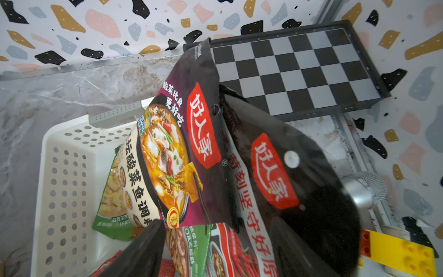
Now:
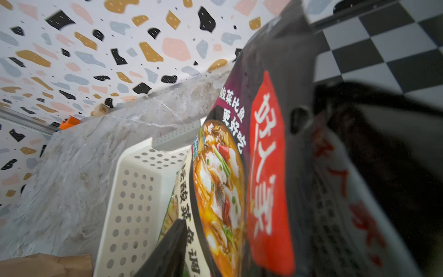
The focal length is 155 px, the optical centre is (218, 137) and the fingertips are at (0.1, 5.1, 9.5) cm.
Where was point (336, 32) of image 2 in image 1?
[238, 49]
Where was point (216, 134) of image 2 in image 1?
[160, 114]
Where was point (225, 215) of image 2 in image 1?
[168, 169]
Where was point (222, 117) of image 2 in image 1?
[166, 103]
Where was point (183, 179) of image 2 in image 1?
[129, 152]
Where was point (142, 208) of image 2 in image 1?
[77, 183]
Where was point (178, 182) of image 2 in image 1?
[123, 155]
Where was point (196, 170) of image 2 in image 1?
[144, 142]
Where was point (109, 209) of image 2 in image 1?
[39, 185]
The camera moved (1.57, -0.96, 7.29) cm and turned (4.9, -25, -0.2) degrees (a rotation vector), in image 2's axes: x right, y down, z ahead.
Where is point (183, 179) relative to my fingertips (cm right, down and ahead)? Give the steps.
Same point in image 1: (129, 152)
Lens distortion: small
With the camera's turn undone = (129, 152) rotated by (-4.9, 25, 0.2) degrees = (204, 163)
Shift in x = 204 - 183 = 21 px
Pixels from centre = 204 - 218 = -14 px
Depth = (focal length · move right - pixels from centre · move ahead) / shift = (155 · 1.57 - (-14) · 7.29) / 21 = (243.35 - (-102.06)) / 21 = 345.41 / 21 = 16.4 cm
Right of the camera ≈ -3.7 cm
Down from the camera ≈ 4.1 cm
Offset = (right, down, depth) - fingertips = (-3.7, 4.1, 16.4) - (0.1, 5.1, 9.5) = (-3.8, -1.0, 6.9) cm
Between the fingers? no
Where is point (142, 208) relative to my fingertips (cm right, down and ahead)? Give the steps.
Same point in image 1: (77, 183)
Lens distortion: small
With the camera's turn undone = (77, 183) rotated by (-4.9, 25, 0.2) degrees = (168, 185)
Shift in x = 168 - 142 = 26 px
Pixels from centre = 168 - 218 = -50 px
Depth = (focal length · move right - pixels from centre · move ahead) / shift = (155 · 1.57 - (-50) · 7.29) / 26 = (243.35 - (-364.5)) / 26 = 607.85 / 26 = 23.4 cm
Right of the camera ≈ -11.4 cm
Down from the camera ≈ 9.9 cm
Offset = (right, down, depth) - fingertips = (-11.4, 9.9, 23.4) - (0.1, 5.1, 9.5) = (-11.5, 4.8, 13.9) cm
Between the fingers? no
